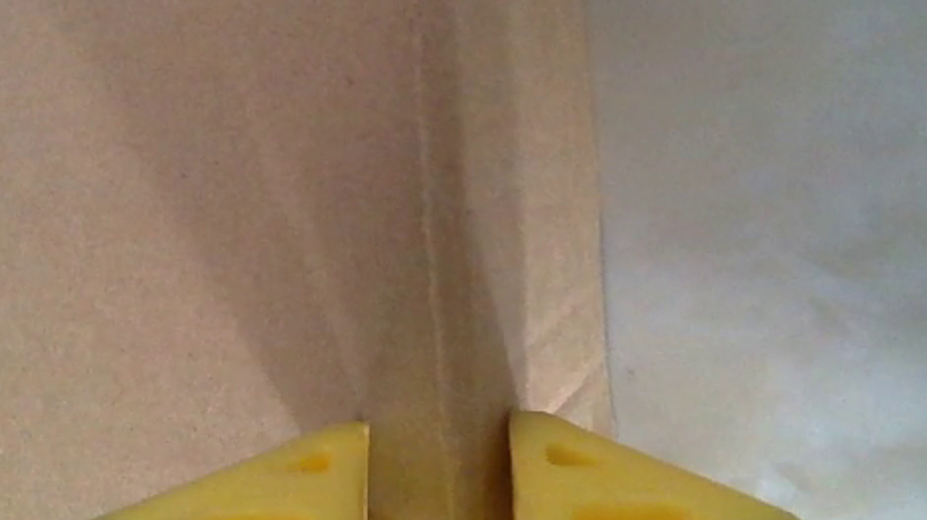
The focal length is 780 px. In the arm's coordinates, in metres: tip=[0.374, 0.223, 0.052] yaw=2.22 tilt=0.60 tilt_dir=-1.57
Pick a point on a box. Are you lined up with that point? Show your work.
Box: pixel (196, 163)
Spot straight below the gripper: (432, 460)
Offset right in the image: about -0.032 m
Offset up in the image: about 0.034 m
Image right, in the arm's axes = (cos(yaw), sin(yaw)) = (cos(2.22), sin(2.22)) = (-0.605, 0.797)
Image up, in the arm's axes = (-sin(yaw), cos(yaw)) = (-0.797, -0.605)
Move = offset right * image right + offset up * image up = -0.032 * (-0.605, 0.797) + 0.034 * (-0.797, -0.605) = (-0.008, -0.046) m
New position = tip + move = (0.374, 0.223) + (-0.008, -0.046) = (0.366, 0.177) m
Length of the move = sqrt((-0.008)^2 + (-0.046)^2) = 0.047 m
Lined up (within 0.02 m)? 0.047 >= 0.02, so no
